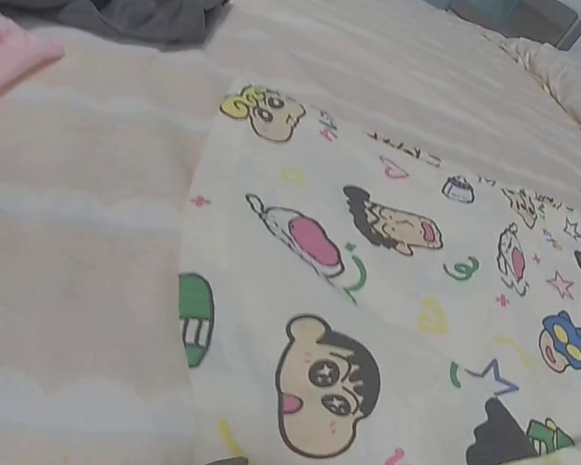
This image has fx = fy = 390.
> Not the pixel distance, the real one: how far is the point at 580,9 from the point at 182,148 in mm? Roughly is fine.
1666
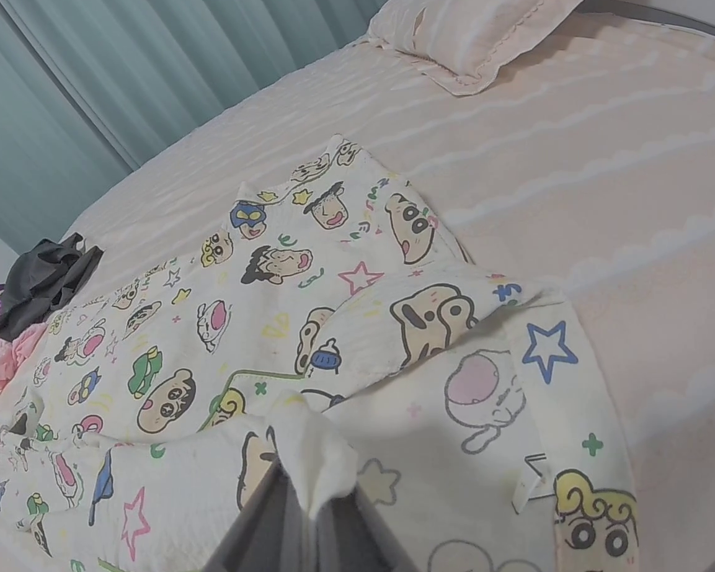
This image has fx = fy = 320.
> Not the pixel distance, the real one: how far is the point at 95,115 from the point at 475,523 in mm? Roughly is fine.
2017
